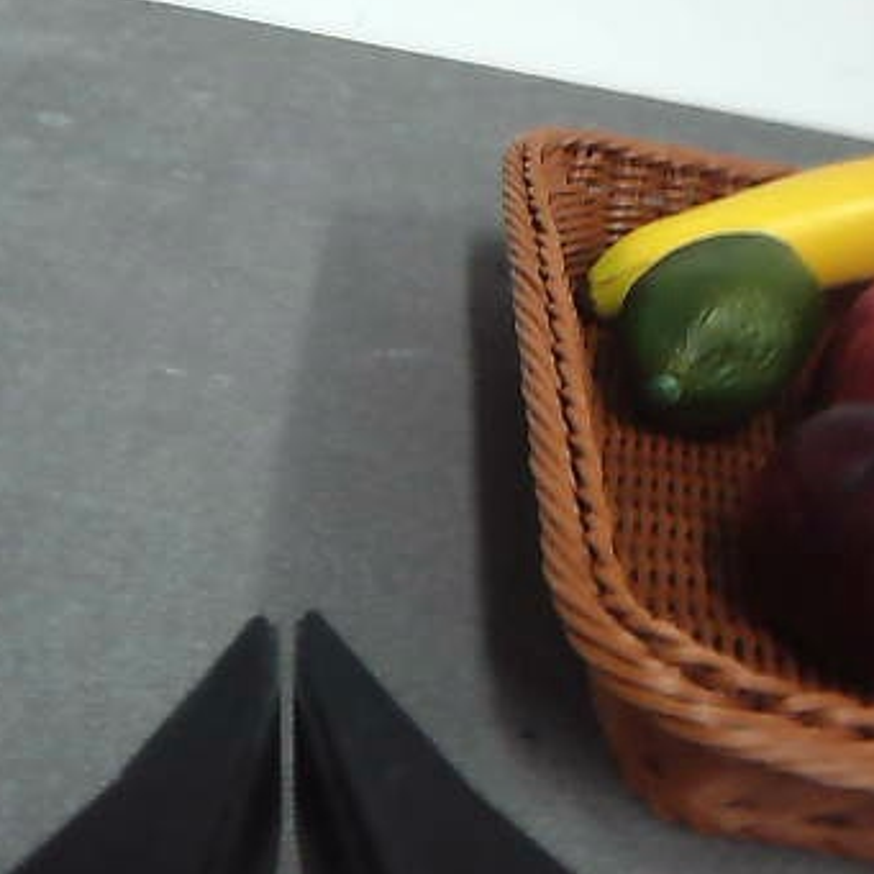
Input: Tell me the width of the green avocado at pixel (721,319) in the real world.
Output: 6.1 cm
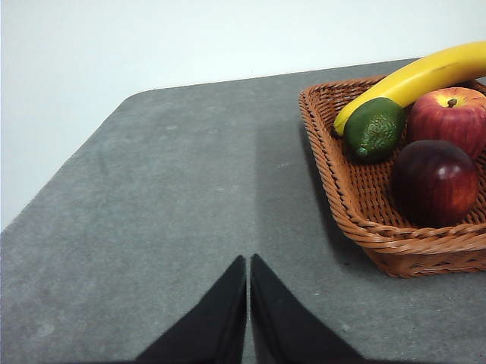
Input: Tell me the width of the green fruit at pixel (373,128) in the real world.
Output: 5.4 cm
